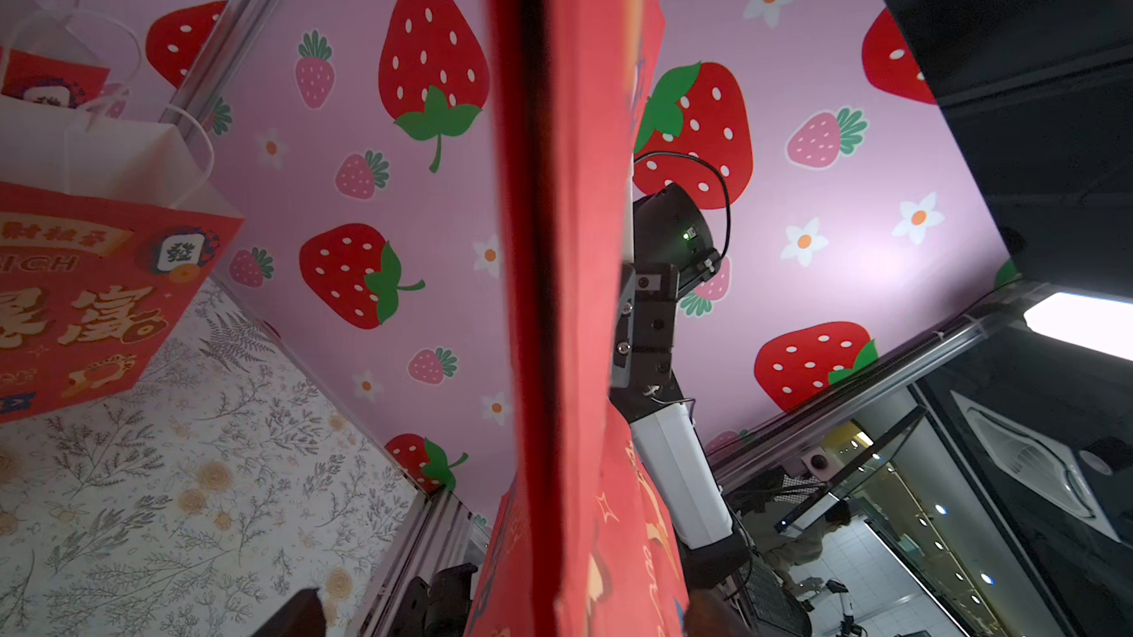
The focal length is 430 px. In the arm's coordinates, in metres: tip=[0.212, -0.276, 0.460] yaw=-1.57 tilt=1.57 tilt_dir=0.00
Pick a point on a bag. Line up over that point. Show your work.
Bag: pixel (80, 228)
Going straight down, the gripper lands: below the picture
Error right in the picture ≈ -0.246 m
Error up in the picture ≈ 0.250 m
Picture right, in the arm's axes = (cos(yaw), sin(yaw)) = (cos(-1.57), sin(-1.57)) = (0.001, -1.000)
Picture up, in the arm's axes = (-sin(yaw), cos(yaw)) = (1.000, 0.001)
Move = error right × picture right + error up × picture up = -0.246 × (0.001, -1.000) + 0.250 × (1.000, 0.001) = (0.250, 0.246) m
New position = tip + move = (0.212, -0.276) + (0.250, 0.246) = (0.462, -0.030) m
Length of the move = √(0.250² + 0.246²) = 0.351 m
Already lined up (within 0.02 m)? 0.351 ≥ 0.02, so no
